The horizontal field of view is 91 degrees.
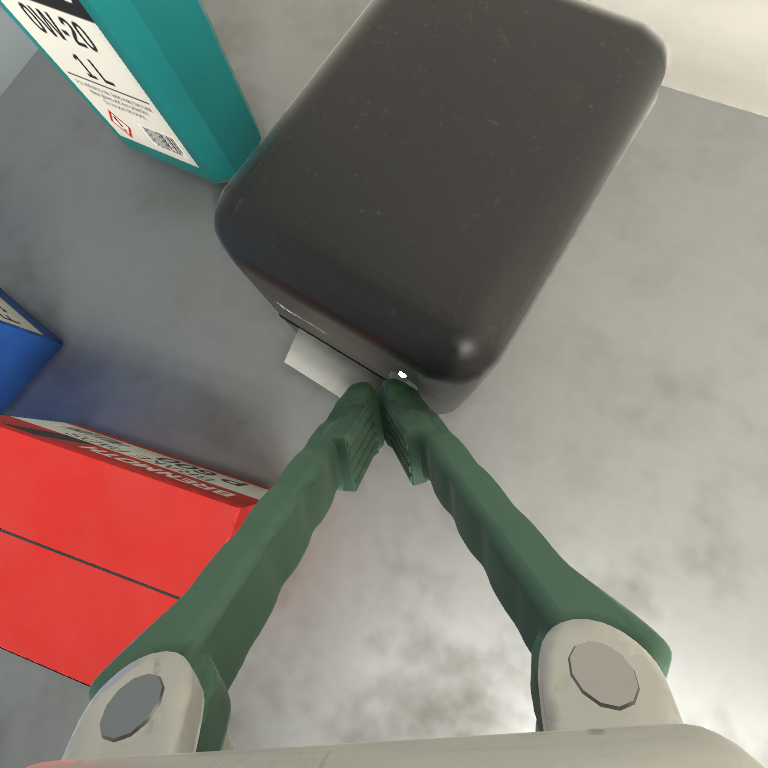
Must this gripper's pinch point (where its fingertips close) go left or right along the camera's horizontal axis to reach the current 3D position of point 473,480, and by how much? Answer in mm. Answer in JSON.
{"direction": "right", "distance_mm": 26}

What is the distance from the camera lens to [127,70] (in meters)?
0.204

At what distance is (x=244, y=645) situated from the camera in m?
0.089

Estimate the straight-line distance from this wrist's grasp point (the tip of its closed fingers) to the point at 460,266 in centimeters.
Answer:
7.7

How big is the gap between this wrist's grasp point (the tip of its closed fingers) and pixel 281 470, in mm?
105

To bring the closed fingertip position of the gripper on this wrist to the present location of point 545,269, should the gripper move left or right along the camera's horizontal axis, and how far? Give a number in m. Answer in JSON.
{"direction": "right", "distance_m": 0.058}

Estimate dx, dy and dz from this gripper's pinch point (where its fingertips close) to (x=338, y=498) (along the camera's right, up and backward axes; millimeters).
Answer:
(-28, -61, -63)

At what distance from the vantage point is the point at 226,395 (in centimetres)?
25.9

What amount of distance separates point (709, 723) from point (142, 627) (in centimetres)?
29.2

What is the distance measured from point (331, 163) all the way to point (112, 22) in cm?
15.0

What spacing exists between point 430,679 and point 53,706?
0.227 metres

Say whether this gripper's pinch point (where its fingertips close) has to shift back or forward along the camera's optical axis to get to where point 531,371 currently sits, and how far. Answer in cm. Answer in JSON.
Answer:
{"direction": "forward", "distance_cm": 7.1}

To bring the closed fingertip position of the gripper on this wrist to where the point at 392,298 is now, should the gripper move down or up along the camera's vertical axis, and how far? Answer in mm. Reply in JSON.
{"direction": "up", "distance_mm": 41}

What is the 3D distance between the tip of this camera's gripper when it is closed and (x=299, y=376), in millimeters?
101

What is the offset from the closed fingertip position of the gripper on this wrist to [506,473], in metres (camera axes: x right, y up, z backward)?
(0.078, -0.044, -0.059)

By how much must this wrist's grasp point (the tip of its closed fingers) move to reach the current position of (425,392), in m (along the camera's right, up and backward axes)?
(0.019, 0.009, 0.011)

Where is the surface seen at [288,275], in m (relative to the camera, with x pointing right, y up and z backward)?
(-0.035, 0.040, -0.139)

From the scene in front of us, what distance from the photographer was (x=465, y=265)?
4.96 inches

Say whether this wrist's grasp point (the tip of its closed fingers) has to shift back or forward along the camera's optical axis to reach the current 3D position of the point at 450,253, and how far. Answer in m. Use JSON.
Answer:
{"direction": "back", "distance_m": 0.049}

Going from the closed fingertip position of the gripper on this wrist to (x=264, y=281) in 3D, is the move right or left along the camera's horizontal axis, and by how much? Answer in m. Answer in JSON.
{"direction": "left", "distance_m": 0.047}
